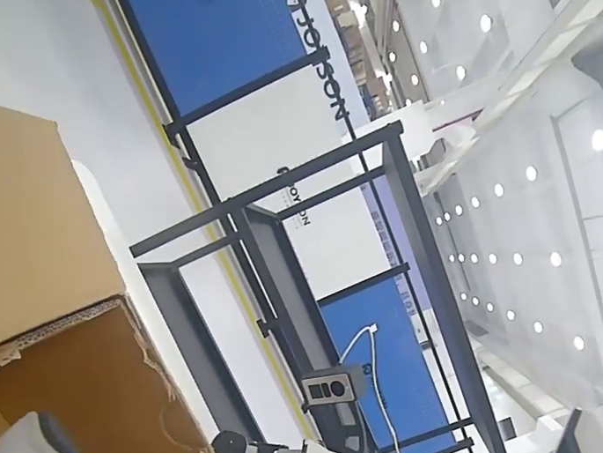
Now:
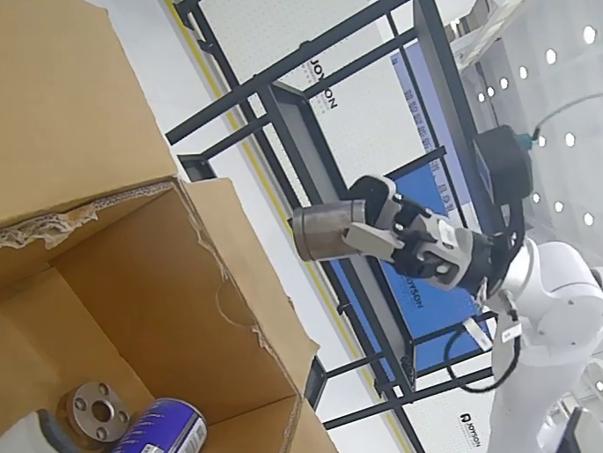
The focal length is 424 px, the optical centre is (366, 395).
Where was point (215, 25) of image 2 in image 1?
[200, 146]
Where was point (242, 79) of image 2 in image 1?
[223, 197]
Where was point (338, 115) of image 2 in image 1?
[312, 230]
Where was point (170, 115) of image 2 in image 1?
[145, 226]
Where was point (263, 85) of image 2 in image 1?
[239, 206]
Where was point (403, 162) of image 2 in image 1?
[370, 275]
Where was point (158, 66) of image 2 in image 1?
[140, 177]
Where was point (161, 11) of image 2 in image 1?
[150, 130]
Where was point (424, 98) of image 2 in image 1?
[390, 220]
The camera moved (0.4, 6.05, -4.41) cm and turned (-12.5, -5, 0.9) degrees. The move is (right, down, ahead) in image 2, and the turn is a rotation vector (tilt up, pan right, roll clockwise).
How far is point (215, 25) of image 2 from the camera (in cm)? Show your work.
Same point in image 1: (200, 146)
Lens distortion: too large to triangulate
Estimated depth ≈ 243.8 cm
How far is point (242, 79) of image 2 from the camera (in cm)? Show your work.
Same point in image 1: (223, 197)
Lens distortion: too large to triangulate
Estimated depth ≈ 258.1 cm
